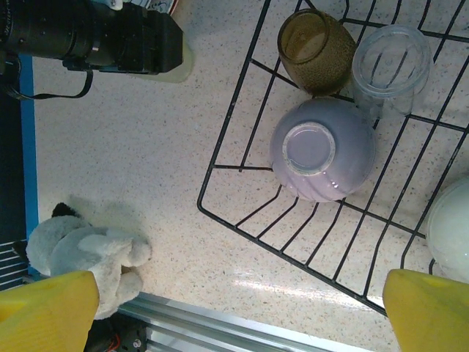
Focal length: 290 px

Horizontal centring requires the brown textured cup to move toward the left.
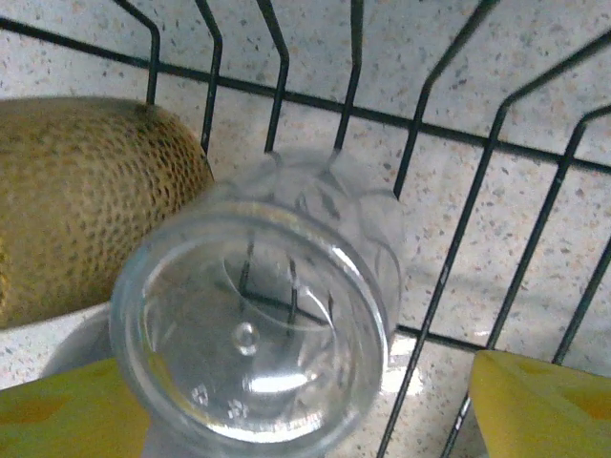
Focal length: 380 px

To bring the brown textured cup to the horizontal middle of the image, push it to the right.
